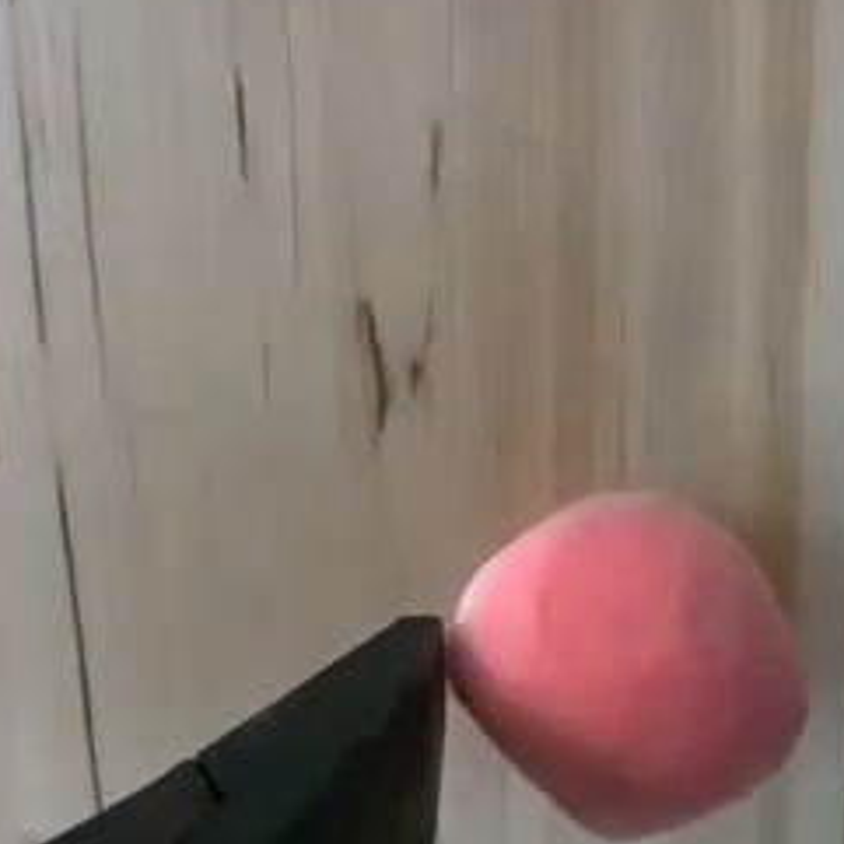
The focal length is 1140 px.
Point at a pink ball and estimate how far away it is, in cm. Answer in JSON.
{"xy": [628, 660], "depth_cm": 10.3}
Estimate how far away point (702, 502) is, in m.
0.122
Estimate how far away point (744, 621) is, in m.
0.107
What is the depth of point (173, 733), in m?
0.120
